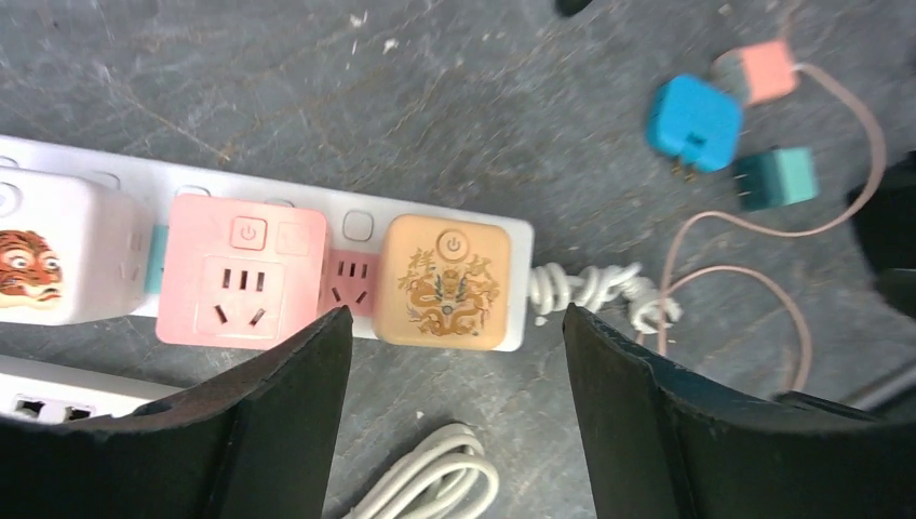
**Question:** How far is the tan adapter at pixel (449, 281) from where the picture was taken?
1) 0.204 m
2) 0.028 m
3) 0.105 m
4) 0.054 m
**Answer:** 1) 0.204 m

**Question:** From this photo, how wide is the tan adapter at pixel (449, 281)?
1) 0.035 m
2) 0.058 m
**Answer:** 2) 0.058 m

